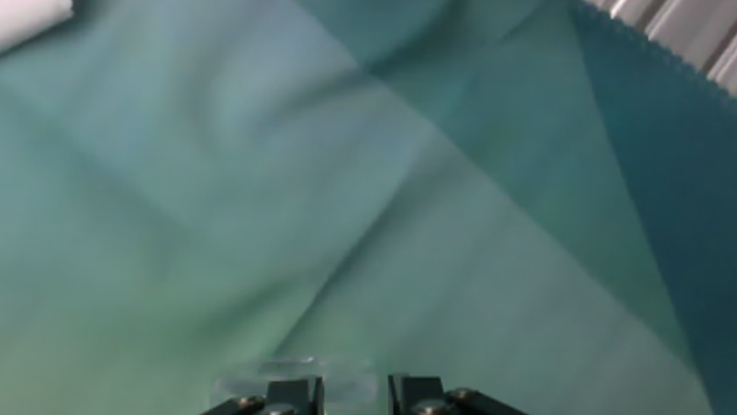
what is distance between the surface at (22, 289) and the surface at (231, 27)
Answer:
6.2 inches
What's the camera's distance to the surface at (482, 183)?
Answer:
15.3 inches
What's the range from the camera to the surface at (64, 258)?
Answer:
14.9 inches
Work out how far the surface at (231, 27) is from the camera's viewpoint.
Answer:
14.8 inches
